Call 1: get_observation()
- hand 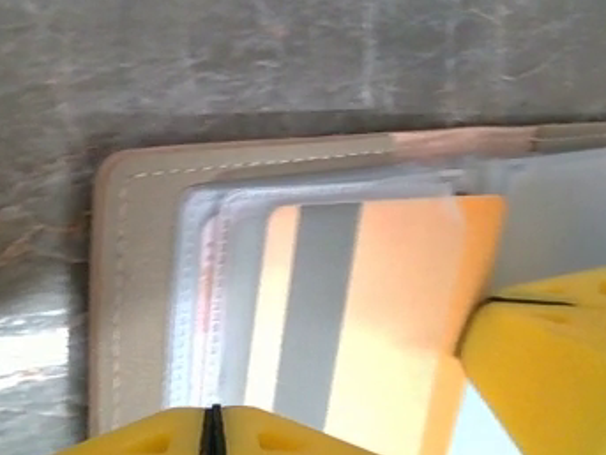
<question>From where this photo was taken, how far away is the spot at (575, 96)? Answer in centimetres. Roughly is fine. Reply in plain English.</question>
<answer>The distance from the camera to the spot at (575, 96) is 17 cm.</answer>
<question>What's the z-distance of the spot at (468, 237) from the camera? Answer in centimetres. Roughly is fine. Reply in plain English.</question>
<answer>The distance from the camera to the spot at (468, 237) is 15 cm.</answer>
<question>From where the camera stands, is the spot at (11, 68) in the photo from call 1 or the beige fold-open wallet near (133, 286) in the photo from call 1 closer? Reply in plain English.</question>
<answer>The spot at (11, 68) in the photo from call 1 and the beige fold-open wallet near (133, 286) in the photo from call 1 differ in depth, and the closer of them is the spot at (11, 68) in the photo from call 1.</answer>
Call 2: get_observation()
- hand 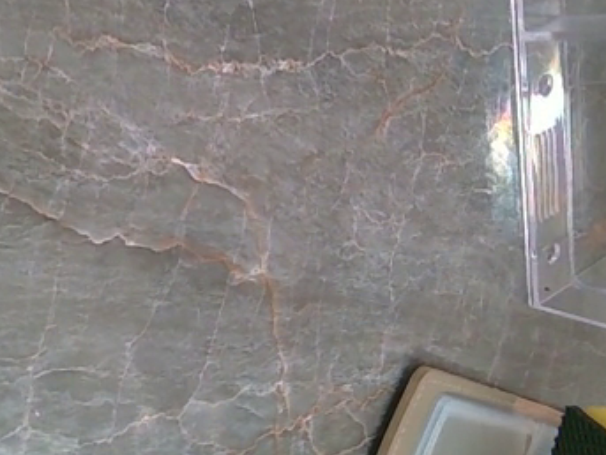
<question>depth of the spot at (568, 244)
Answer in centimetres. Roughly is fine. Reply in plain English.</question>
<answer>Measured from the camera, the spot at (568, 244) is 27 cm away.</answer>
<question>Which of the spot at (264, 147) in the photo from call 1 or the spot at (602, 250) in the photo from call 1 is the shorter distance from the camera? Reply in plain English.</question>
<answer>The nearer to the camera, of the spot at (264, 147) in the photo from call 1 and the spot at (602, 250) in the photo from call 1, is the spot at (264, 147) in the photo from call 1.</answer>
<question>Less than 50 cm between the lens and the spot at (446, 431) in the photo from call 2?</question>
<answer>yes</answer>
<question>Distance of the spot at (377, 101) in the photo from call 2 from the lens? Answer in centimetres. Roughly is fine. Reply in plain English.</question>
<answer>The spot at (377, 101) in the photo from call 2 sits 19 cm from the camera.</answer>
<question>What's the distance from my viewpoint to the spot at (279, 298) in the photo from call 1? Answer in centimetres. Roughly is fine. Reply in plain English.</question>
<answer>From where the picture was taken, the spot at (279, 298) in the photo from call 1 is about 13 cm away.</answer>
